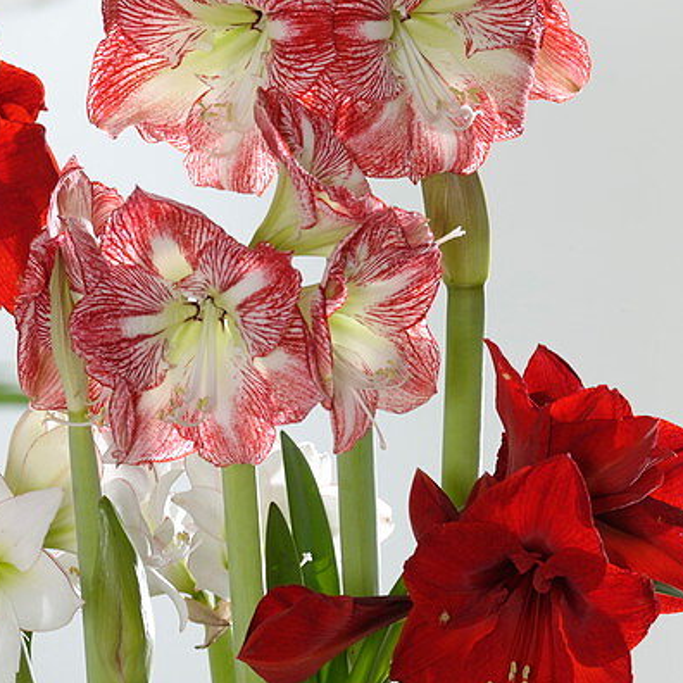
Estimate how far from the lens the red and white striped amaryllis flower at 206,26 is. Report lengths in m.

1.94 meters

